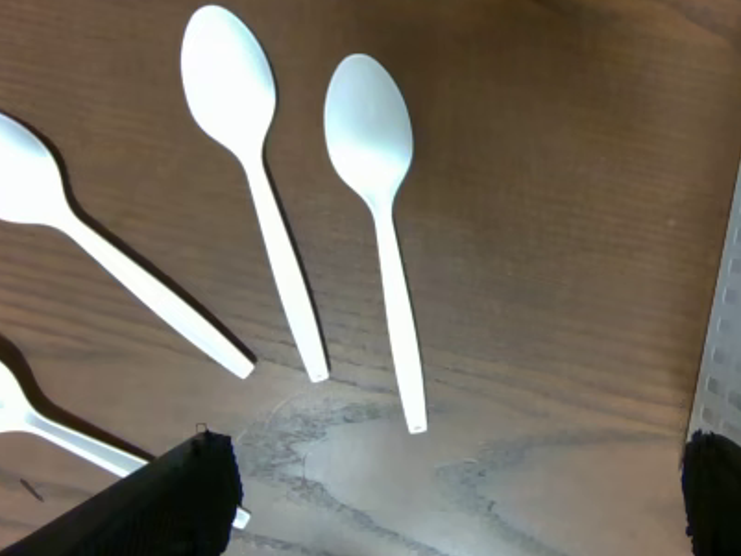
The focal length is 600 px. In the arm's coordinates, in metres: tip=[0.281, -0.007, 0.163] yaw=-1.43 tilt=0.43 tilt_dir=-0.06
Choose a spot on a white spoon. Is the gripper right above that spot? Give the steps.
White spoon: at (230, 85)
Spot straight below the gripper: (416, 315)
Error right in the picture ≈ -0.081 m
Error up in the picture ≈ 0.100 m
Picture right, in the arm's axes = (cos(yaw), sin(yaw)) = (cos(-1.43), sin(-1.43)) = (0.140, -0.990)
Picture up, in the arm's axes = (-sin(yaw), cos(yaw)) = (0.990, 0.140)
Move = error right · picture right + error up · picture up = -0.081 · (0.140, -0.990) + 0.100 · (0.990, 0.140) = (0.088, 0.094) m
New position = tip + move = (0.281, -0.007) + (0.088, 0.094) = (0.369, 0.087) m
Distance to move = √(0.088² + 0.094²) = 0.129 m
Lined up (within 0.02 m)? 0.129 ≥ 0.02, so no
